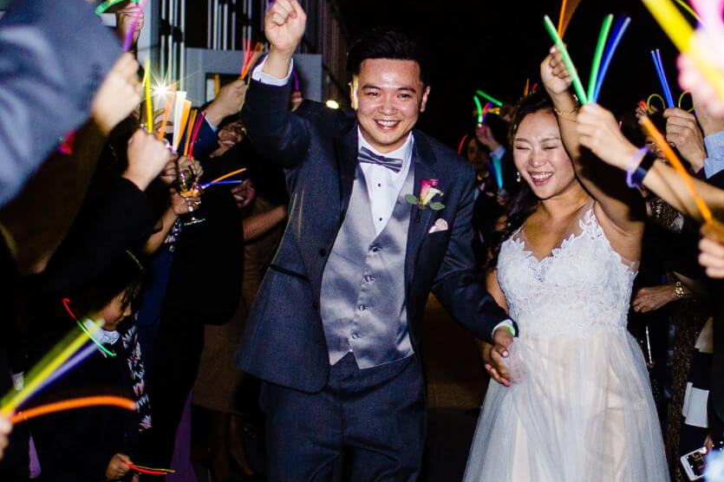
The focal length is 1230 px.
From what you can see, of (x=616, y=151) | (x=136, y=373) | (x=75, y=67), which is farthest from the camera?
(x=136, y=373)

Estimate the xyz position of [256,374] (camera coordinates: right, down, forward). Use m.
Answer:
(-0.36, 0.46, 4.25)

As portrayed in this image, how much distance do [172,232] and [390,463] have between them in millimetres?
2277

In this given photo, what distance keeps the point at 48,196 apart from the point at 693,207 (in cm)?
157

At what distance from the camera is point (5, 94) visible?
58.1 inches

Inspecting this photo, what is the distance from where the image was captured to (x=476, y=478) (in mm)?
4308

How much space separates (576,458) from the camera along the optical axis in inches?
164

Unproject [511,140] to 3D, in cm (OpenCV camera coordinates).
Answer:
(63, -43, 517)

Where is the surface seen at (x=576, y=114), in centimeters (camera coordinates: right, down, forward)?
(71, -42, 403)

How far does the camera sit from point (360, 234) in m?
4.36

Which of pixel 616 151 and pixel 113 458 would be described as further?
pixel 113 458

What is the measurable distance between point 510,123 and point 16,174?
4.47 metres

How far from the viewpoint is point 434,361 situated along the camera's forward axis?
39.1 feet

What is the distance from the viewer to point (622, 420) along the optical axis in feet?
13.8

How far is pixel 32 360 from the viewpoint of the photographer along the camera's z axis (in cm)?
409

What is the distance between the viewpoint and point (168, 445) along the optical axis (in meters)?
6.74

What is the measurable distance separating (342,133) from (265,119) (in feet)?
1.26

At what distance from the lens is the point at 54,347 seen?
407cm

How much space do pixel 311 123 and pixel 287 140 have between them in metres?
0.19

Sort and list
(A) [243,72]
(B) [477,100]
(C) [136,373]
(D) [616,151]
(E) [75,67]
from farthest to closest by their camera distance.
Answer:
(B) [477,100], (A) [243,72], (C) [136,373], (D) [616,151], (E) [75,67]

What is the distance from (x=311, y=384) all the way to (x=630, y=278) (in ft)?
3.98

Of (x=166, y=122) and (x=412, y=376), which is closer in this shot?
(x=412, y=376)
